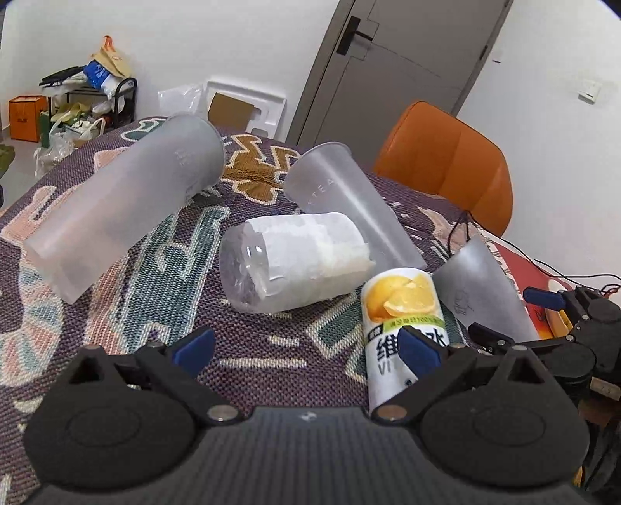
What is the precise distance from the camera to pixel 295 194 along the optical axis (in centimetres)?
28.6

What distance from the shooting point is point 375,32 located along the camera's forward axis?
1.115m

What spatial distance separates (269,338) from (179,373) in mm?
125

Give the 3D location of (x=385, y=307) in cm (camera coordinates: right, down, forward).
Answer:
(5.2, 3.3, 18.9)

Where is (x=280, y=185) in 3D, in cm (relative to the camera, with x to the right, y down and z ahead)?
(-3.3, -8.8, 33.9)

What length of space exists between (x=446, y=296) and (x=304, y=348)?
0.514ft

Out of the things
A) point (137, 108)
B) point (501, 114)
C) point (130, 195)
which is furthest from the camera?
point (137, 108)

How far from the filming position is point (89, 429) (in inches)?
1.62

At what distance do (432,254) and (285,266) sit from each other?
24.9 cm

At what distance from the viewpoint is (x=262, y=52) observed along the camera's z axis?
1.218 meters

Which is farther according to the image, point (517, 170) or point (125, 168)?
point (517, 170)

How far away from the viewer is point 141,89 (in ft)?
4.210

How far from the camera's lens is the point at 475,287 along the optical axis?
0.244 m

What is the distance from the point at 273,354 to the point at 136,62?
1.823 meters

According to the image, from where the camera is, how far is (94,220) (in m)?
0.151

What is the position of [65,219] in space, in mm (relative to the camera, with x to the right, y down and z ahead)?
(-154, -25, 134)

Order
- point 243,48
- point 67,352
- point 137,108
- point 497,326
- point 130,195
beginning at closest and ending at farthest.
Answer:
1. point 67,352
2. point 130,195
3. point 497,326
4. point 243,48
5. point 137,108

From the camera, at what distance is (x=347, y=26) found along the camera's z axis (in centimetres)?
110.3

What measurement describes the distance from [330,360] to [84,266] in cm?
18.2

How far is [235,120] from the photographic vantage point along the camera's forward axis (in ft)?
4.641

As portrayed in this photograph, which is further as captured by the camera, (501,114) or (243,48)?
(243,48)

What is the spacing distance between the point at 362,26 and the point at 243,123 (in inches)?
33.02

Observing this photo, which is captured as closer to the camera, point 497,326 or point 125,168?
point 125,168
